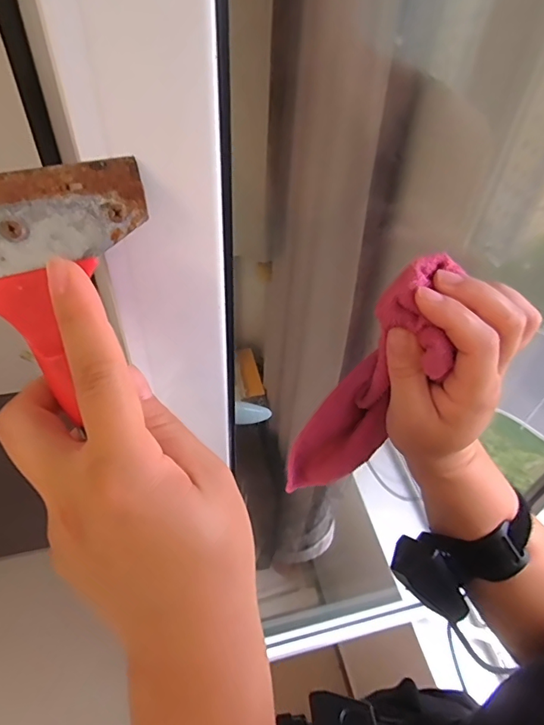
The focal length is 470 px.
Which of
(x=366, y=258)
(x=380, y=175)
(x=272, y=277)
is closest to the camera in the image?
(x=380, y=175)

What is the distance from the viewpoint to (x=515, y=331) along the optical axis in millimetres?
247

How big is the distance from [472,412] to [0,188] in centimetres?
24.9

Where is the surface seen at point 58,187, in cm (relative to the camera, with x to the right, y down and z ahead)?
(-7.6, -6.2, 16.7)

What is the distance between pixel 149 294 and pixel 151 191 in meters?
0.052

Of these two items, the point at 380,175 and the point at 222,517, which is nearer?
the point at 222,517

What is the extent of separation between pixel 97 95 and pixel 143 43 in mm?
22

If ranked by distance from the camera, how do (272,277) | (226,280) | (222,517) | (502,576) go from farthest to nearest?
(272,277) → (502,576) → (226,280) → (222,517)

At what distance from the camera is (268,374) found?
4.790 ft

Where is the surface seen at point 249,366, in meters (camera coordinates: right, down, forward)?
(-0.077, 0.013, 1.577)

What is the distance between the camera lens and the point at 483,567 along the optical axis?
33.7 cm

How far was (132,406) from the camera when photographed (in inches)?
6.57

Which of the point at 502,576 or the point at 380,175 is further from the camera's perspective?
the point at 380,175

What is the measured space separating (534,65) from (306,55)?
0.384 meters

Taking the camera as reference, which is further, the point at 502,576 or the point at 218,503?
the point at 502,576

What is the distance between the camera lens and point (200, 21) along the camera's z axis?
14.6cm

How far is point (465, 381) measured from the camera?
25.7cm

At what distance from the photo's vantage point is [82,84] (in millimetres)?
150

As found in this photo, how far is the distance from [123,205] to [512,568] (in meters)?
0.339

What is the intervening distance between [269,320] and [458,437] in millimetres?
1101

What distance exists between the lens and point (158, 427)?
183mm

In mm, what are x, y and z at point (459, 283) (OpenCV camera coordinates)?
(99, -42, 247)

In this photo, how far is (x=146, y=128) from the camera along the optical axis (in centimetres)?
16.4
